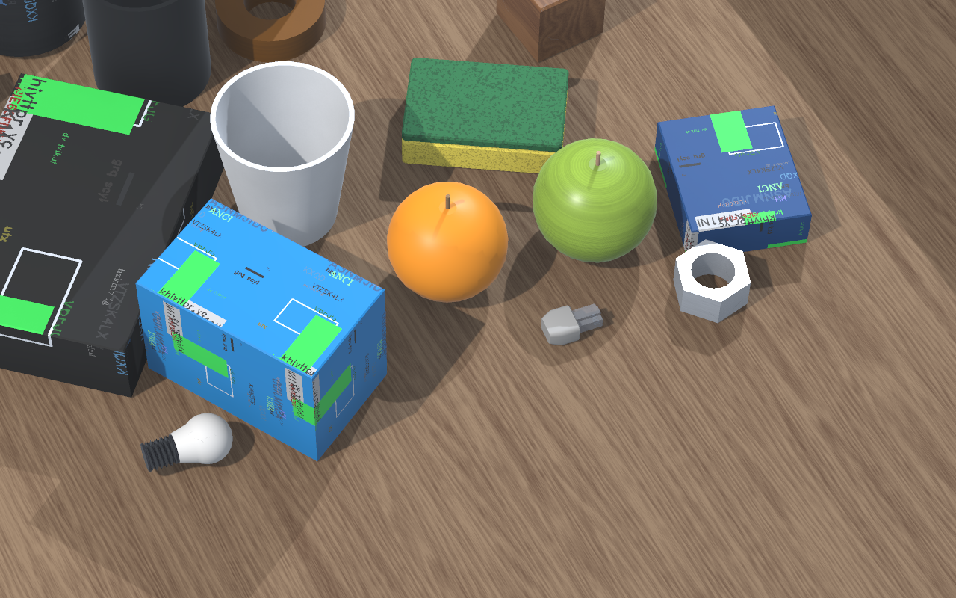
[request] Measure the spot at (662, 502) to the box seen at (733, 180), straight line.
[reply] about 0.7 ft
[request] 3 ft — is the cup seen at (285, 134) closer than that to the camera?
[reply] nope
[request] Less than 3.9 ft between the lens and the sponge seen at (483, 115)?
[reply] nope
